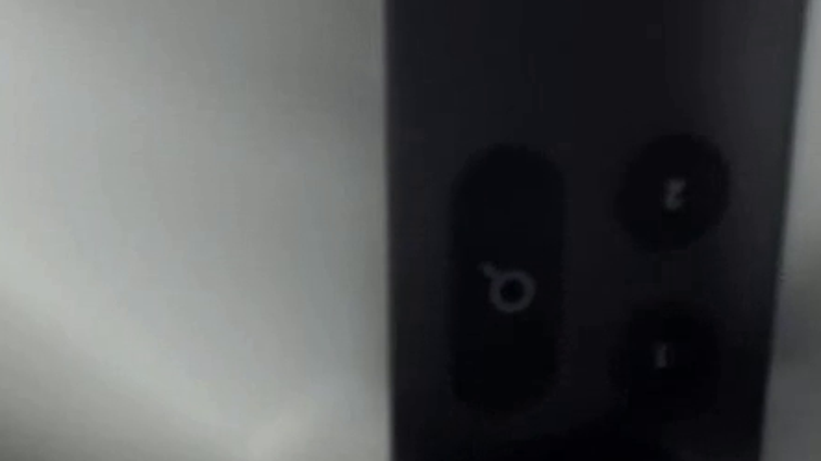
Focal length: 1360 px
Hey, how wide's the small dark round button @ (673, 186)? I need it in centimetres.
Roughly 1.2 centimetres.

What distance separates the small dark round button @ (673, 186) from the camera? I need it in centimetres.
Roughly 15.3 centimetres.

